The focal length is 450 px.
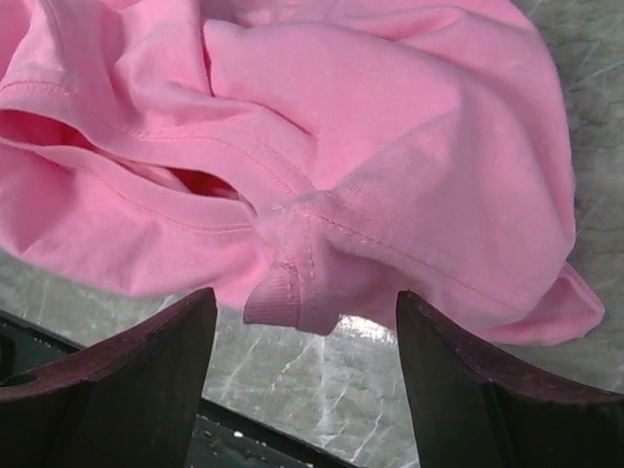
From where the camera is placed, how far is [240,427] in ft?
0.895

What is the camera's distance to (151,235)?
0.231m

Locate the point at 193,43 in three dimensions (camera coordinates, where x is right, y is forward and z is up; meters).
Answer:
(-0.059, 0.226, 0.094)

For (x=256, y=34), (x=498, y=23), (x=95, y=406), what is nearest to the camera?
(x=95, y=406)

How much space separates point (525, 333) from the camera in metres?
0.199

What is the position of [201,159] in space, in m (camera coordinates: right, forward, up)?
(-0.051, 0.210, 0.035)

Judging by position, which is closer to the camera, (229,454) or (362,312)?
(362,312)

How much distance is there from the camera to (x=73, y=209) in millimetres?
241

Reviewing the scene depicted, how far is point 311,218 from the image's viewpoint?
0.415ft

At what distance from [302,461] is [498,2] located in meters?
0.248

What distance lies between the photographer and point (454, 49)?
0.161m

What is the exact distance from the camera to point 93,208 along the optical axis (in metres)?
0.241

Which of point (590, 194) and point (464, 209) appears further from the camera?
point (590, 194)

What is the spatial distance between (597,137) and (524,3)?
2.91 inches

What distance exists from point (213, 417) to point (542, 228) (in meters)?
0.225

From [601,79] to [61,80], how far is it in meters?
0.252

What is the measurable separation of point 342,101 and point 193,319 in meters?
0.094

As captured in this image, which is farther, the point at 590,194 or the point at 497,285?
the point at 590,194

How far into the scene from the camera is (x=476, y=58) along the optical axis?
15.9cm

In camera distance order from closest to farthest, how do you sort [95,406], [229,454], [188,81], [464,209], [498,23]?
1. [95,406]
2. [464,209]
3. [498,23]
4. [188,81]
5. [229,454]

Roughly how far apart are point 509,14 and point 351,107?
7.0 centimetres

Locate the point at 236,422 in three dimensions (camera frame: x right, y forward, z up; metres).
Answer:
(-0.047, 0.275, -0.117)

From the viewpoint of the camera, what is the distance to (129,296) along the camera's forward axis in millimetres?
232
